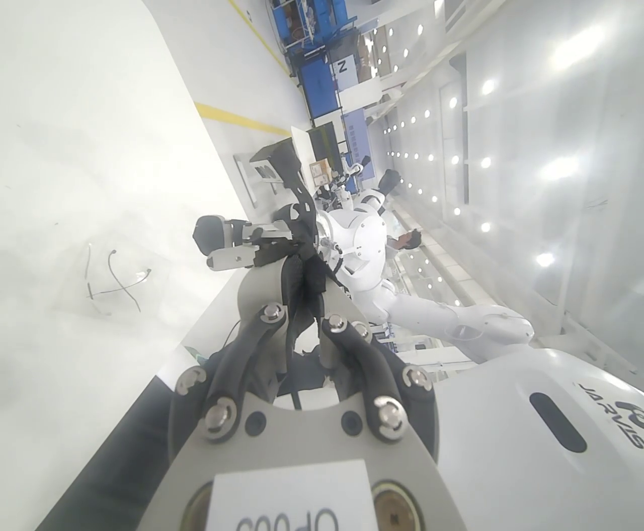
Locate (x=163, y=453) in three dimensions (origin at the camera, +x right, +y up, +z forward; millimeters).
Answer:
(-395, -513, 606)

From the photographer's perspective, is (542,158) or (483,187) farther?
(483,187)

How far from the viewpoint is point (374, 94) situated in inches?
218.36

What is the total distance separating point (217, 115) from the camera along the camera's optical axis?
6.422 feet

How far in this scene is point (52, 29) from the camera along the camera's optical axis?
0.300 m

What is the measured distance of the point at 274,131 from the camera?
328.2 cm

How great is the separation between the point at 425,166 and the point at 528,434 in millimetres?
7158

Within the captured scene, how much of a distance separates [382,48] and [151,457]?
773.3 centimetres

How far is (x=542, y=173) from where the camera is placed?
374.5 centimetres

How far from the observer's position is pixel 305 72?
522.8cm

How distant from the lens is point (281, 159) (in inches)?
9.40

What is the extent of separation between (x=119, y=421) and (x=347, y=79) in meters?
6.906

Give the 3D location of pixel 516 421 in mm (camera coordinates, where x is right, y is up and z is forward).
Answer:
(283, -215, 307)

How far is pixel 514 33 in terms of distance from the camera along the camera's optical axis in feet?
11.716

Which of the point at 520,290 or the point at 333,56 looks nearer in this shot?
the point at 520,290

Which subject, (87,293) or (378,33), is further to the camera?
(378,33)

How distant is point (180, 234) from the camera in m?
0.440

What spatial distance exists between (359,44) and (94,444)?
724.2 cm

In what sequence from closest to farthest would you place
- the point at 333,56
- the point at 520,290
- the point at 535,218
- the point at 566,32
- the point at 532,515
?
1. the point at 532,515
2. the point at 566,32
3. the point at 535,218
4. the point at 520,290
5. the point at 333,56

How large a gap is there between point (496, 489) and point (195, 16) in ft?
10.401

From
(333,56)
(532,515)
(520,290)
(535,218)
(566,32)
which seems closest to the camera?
(532,515)

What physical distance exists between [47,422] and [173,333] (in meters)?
0.164

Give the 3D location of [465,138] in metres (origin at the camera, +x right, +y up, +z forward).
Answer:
(3.371, 2.709, 4.860)
